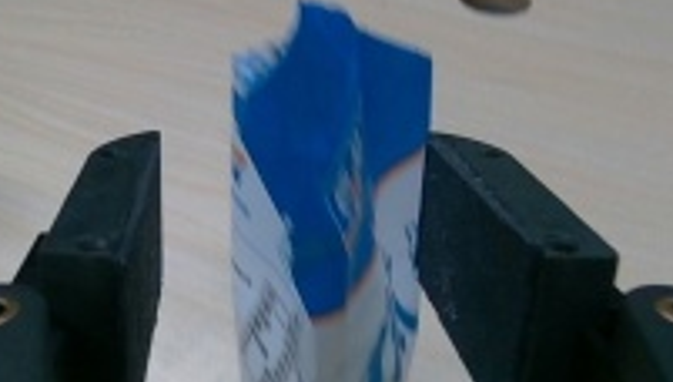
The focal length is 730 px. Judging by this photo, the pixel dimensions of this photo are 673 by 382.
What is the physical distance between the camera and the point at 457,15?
512 millimetres

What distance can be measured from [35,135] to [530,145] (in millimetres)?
274

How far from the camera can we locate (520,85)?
45.2cm

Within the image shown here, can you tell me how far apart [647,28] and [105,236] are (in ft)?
1.655

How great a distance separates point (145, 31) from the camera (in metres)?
0.481

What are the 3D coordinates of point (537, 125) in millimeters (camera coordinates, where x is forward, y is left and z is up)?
(423, -109, 37)

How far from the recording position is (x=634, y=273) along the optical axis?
0.347 metres

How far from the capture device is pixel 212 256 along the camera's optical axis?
13.32 inches

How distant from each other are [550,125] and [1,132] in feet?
1.020

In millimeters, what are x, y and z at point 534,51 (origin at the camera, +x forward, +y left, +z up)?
(479, -123, 89)

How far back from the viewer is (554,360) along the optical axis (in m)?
0.079

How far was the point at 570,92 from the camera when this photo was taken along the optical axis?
45.0 cm

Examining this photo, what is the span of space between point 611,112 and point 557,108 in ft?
0.096

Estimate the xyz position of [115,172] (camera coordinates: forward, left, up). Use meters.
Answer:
(0.085, 0.027, 0.002)

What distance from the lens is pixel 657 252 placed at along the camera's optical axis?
358 mm

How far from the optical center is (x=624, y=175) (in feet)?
1.301

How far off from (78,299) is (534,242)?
45 mm

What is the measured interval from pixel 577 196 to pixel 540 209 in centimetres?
31.5
